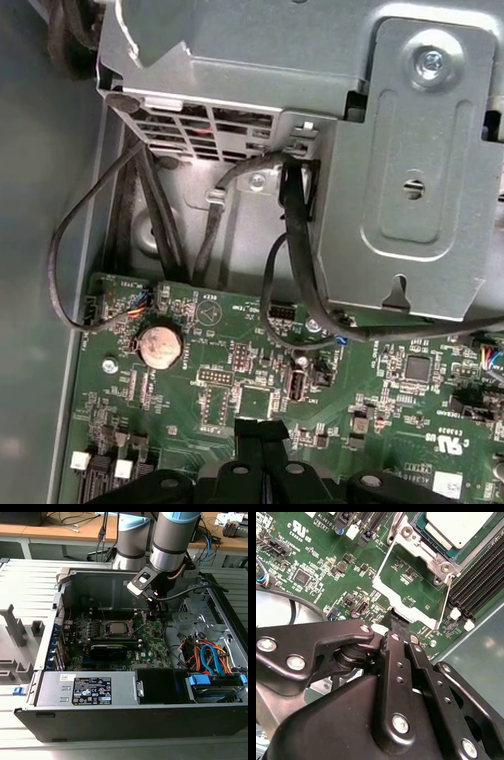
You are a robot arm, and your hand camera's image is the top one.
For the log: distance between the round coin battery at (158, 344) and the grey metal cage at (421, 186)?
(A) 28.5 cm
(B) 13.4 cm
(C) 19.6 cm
B
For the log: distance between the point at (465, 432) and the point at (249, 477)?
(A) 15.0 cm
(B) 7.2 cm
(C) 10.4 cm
A
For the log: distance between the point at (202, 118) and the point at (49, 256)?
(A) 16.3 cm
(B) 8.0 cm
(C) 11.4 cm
B
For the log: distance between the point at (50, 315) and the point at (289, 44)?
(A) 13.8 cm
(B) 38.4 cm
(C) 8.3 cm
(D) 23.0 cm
A
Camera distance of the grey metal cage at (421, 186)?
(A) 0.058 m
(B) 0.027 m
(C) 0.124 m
C
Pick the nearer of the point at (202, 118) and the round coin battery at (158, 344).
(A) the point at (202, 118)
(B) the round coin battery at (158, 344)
A
